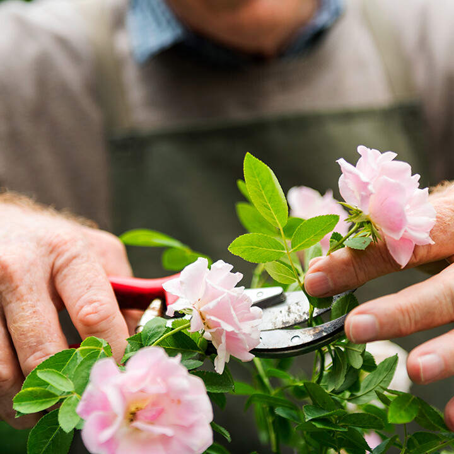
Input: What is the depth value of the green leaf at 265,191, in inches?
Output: I'd say 14.7 inches.
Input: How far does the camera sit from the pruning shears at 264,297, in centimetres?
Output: 42.7 centimetres or so.
